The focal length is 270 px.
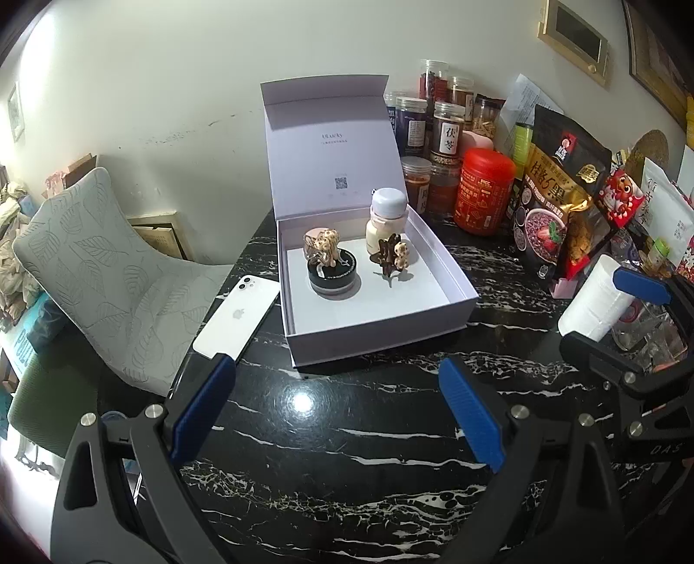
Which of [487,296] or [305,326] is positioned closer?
[305,326]

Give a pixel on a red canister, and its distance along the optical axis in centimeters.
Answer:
[484, 191], 39.9 centimeters

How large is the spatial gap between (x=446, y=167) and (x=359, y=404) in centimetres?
43.6

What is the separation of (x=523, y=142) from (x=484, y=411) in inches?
22.41

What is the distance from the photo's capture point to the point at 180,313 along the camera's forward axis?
2.322ft

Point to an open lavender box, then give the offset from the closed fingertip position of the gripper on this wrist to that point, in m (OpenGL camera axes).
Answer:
(382, 343), offset (0.050, -0.040, -0.165)

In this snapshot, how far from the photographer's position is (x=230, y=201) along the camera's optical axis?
73.6 cm

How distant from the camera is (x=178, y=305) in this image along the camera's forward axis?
72.8 centimetres

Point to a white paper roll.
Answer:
(594, 304)

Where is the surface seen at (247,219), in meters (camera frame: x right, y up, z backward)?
(-0.279, 0.181, -0.772)

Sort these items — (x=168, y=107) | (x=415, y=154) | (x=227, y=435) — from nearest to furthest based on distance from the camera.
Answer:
(x=227, y=435) → (x=415, y=154) → (x=168, y=107)

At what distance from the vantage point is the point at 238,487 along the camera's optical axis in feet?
0.615

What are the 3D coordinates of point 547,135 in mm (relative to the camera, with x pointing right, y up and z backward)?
(372, 254, -313)

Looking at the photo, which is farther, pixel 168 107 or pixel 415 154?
pixel 168 107

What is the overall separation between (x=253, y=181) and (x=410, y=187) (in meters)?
0.448

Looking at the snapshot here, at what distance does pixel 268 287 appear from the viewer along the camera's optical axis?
37.5cm

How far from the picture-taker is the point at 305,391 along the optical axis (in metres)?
0.270

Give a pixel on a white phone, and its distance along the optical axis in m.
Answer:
(237, 315), 0.339 m

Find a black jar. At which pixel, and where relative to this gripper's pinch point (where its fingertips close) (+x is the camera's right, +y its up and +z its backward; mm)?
[332,280], offset (-8, 32, -215)

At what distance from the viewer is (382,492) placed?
0.187 metres

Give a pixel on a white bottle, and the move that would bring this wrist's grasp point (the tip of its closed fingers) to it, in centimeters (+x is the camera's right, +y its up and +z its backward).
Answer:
[386, 219], offset (6.9, 11.8, -24.1)

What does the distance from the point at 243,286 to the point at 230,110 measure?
0.490m

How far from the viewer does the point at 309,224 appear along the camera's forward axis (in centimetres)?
42.4
